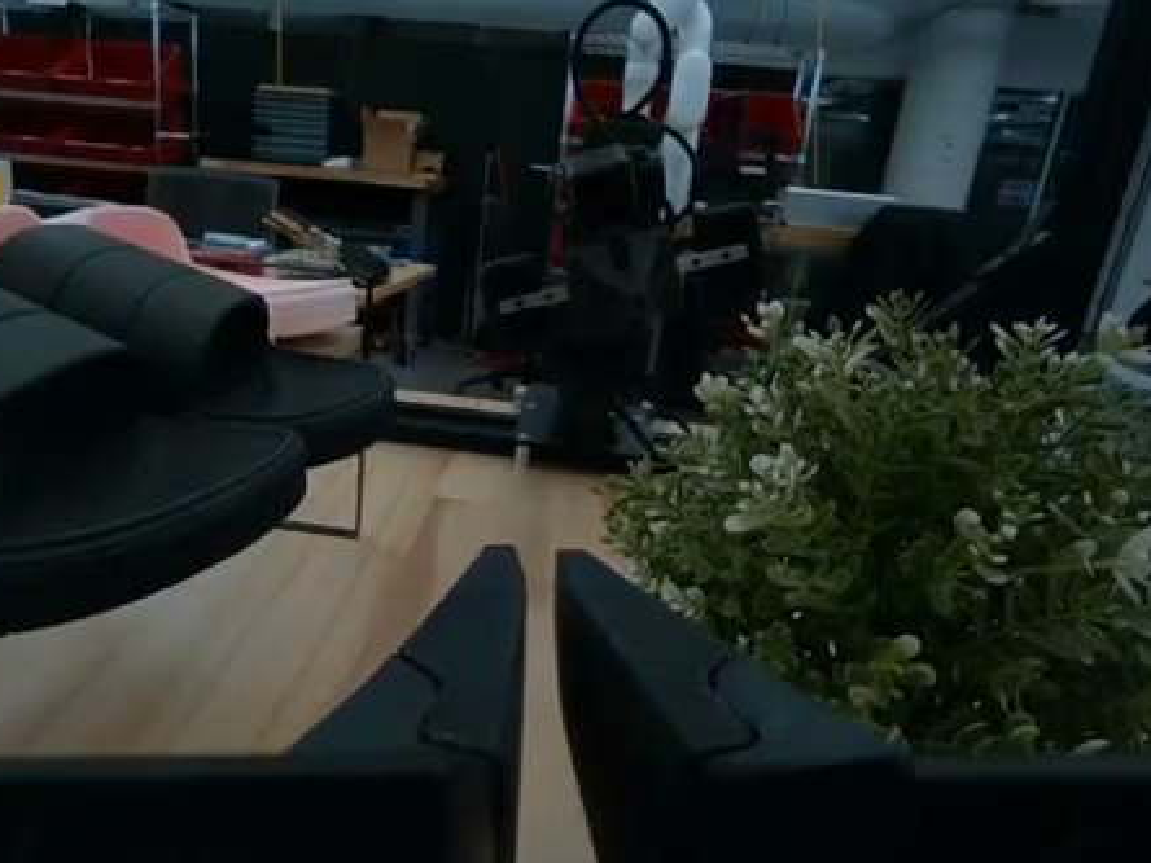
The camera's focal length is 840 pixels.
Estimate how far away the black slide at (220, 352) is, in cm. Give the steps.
True size: about 13.3 cm
Opposite edges: (21, 234), (371, 442)
Size in the image = sqrt((371 - 21)^2 + (442 - 234)^2) = 407 px
Depth = focal length * true size / size in the image = 840 * 13.3 / 407 = 27.4 cm
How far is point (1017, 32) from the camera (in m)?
4.101
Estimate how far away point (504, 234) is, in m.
4.941
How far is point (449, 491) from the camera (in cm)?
69.0
